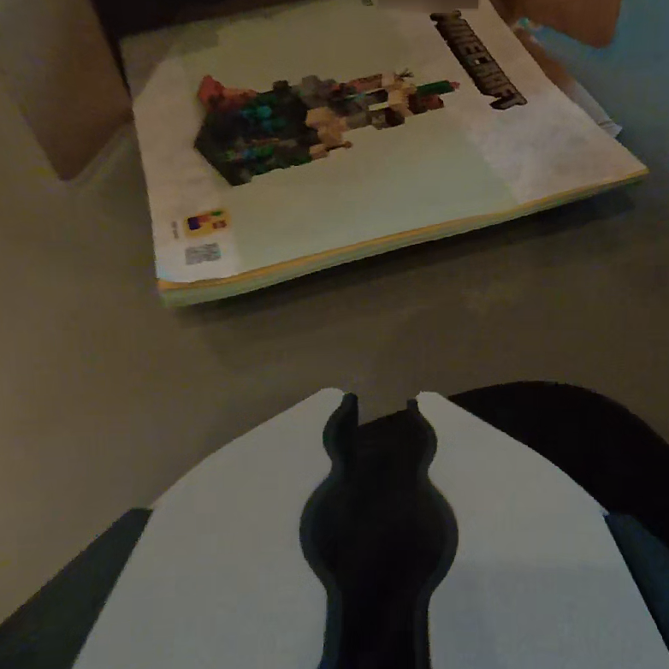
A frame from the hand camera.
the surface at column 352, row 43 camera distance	0.35 m
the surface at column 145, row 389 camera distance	0.24 m
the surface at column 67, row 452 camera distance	0.22 m
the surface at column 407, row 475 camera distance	0.18 m
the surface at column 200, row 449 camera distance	0.22 m
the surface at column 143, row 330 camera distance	0.25 m
